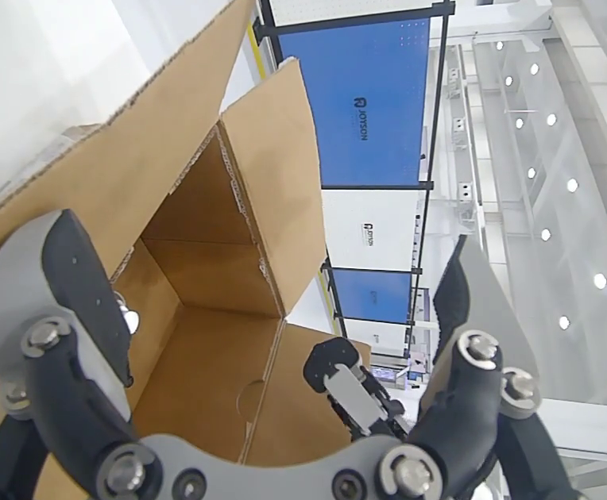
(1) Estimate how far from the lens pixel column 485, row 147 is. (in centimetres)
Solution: From the viewpoint of this photo, pixel column 485, row 147 is 691.7 centimetres away.
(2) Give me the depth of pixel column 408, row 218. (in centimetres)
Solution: The depth of pixel column 408, row 218 is 356.7 centimetres.
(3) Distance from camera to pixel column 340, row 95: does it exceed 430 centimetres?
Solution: no
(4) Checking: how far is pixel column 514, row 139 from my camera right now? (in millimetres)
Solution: Along the camera's viewing axis, pixel column 514, row 139 is 6805 millimetres out.
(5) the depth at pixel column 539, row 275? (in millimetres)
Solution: The z-distance from the camera to pixel column 539, row 275 is 6263 millimetres.
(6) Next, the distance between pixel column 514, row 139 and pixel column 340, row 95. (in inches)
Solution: The real-world distance between pixel column 514, row 139 and pixel column 340, row 95 is approximately 214.7 inches.
